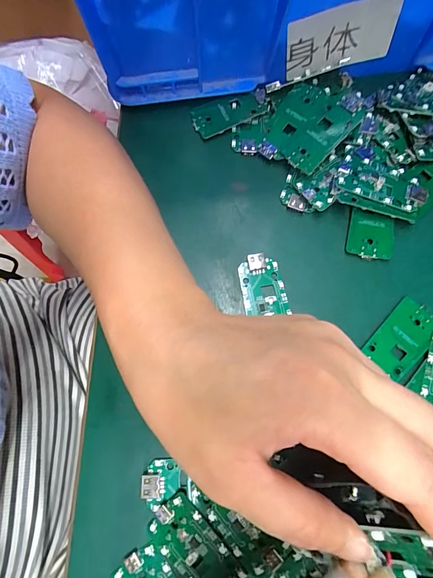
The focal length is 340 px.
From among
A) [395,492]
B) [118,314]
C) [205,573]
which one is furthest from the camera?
[205,573]

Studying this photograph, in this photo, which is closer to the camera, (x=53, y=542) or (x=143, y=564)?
(x=143, y=564)

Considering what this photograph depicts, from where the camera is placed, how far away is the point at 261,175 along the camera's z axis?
267mm

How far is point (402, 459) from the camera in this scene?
0.309 ft

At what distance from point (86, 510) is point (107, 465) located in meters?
0.027

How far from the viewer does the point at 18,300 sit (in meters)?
0.364

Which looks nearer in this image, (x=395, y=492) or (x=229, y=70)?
(x=395, y=492)

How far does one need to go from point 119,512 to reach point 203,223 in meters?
0.201

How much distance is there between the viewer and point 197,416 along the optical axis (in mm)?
110

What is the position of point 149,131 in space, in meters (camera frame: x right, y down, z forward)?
(-0.056, -0.131, 0.282)

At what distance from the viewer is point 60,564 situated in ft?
0.966

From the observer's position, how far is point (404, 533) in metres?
0.113

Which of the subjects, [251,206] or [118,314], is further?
[251,206]

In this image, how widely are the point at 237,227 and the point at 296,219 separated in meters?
0.046

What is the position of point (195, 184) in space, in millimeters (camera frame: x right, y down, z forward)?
(-17, -85, 277)

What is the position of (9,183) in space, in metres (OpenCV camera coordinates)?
(-0.116, -0.059, 0.191)

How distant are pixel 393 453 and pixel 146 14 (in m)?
0.278

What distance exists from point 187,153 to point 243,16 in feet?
0.324

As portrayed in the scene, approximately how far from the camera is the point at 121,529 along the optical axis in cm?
20.4

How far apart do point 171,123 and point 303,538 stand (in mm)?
284

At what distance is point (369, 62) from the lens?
0.913 feet

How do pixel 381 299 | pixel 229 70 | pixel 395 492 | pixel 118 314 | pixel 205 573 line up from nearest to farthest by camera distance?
pixel 395 492 < pixel 118 314 < pixel 205 573 < pixel 381 299 < pixel 229 70

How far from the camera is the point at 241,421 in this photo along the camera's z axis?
0.339 ft
